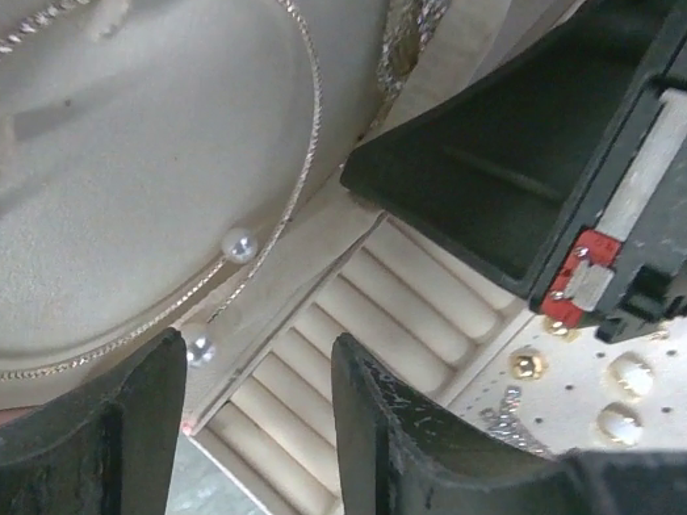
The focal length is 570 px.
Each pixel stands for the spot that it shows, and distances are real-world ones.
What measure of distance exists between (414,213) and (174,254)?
69 mm

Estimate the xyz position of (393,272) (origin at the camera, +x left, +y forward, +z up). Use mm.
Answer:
(-18, 222, -6)

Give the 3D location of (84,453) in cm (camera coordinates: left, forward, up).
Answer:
(3.4, 7.0, -2.6)

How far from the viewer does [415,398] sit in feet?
0.323

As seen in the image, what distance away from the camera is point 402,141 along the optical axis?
0.167 m

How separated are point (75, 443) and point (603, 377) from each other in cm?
19.0

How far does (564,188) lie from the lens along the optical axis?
136 millimetres

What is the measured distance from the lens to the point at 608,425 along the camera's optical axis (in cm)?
21.0

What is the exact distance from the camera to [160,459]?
114 millimetres

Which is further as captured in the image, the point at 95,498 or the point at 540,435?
the point at 540,435

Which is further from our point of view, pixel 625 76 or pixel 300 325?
pixel 300 325

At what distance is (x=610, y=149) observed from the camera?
11.8 centimetres

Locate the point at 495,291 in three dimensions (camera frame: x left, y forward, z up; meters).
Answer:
(-0.056, 0.217, -0.013)

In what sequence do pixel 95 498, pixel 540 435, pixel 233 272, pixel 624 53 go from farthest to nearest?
pixel 540 435, pixel 233 272, pixel 624 53, pixel 95 498

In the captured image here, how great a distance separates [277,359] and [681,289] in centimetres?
14.5

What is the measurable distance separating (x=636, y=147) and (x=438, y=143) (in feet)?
0.179

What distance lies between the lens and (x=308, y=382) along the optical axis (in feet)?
0.731

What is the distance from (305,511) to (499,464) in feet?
0.561

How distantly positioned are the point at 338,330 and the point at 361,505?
0.127m

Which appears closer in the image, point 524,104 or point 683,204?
point 683,204

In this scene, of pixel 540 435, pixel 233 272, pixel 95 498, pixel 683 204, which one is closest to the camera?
pixel 95 498

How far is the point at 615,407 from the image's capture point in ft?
0.689

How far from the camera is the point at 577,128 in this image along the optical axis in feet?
0.448
